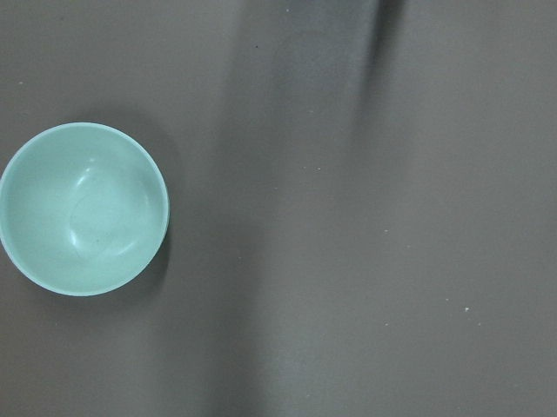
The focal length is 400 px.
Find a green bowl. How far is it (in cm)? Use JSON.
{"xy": [83, 208], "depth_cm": 36.1}
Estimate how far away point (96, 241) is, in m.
0.360
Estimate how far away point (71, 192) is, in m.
0.358
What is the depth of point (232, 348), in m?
0.362
